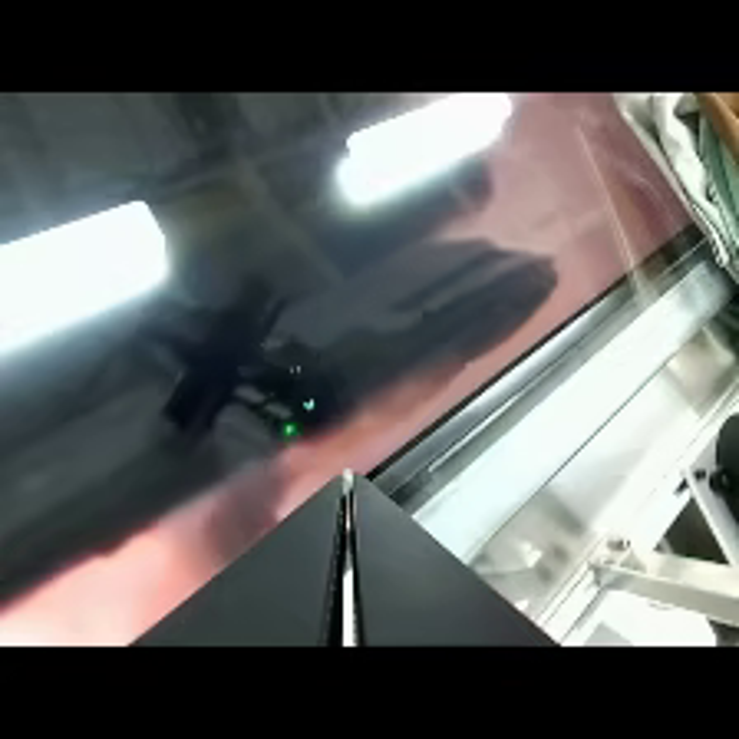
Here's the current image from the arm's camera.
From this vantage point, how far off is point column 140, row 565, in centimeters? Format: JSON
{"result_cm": 33.3}
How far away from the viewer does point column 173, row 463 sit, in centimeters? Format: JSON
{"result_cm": 35.2}
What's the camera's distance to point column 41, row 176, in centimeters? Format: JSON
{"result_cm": 34.4}
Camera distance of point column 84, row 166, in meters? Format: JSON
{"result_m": 0.357}
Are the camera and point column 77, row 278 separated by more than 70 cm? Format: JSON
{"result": false}
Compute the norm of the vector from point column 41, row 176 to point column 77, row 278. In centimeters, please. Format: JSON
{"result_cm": 4.7}
